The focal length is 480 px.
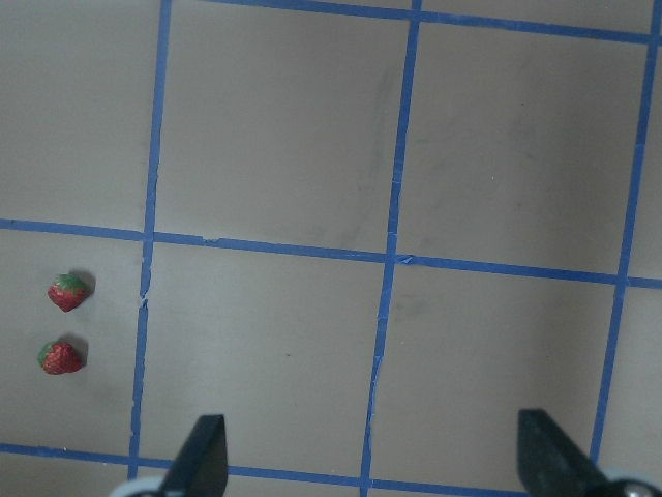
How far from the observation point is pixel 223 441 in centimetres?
14.4

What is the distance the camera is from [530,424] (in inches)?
5.36

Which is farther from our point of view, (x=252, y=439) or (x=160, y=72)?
(x=252, y=439)

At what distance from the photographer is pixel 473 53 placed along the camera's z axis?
469mm

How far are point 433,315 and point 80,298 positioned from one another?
35.4 cm

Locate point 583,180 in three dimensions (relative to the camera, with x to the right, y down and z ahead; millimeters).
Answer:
(251, -70, 479)

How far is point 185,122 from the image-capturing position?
0.474 meters

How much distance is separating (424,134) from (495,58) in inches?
3.95

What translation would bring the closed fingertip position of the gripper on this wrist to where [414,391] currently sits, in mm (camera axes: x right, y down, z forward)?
(72, 89, 336)

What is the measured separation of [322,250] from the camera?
0.485 meters

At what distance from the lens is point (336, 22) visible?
466 mm

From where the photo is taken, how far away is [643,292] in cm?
48.9

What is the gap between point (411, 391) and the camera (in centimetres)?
49.7

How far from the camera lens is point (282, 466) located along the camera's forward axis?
1.652ft

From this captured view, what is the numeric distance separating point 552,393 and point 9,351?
22.17 inches

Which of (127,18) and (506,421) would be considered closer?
(127,18)

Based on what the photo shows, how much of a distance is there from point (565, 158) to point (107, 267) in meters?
0.472

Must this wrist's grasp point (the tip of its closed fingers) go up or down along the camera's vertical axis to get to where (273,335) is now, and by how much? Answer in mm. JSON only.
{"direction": "down", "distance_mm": 30}

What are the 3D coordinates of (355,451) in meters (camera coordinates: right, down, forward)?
(0.024, 0.211, 0.502)

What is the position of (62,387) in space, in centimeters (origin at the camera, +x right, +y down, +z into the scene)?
(-28.0, 14.2, 49.6)

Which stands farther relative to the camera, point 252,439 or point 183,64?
point 252,439

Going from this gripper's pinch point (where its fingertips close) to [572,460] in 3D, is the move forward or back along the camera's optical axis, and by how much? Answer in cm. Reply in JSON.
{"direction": "back", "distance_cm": 4.5}

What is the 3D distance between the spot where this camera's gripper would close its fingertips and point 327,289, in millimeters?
329

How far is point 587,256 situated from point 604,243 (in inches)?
0.85

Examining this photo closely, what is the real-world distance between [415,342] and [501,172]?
19.1 cm
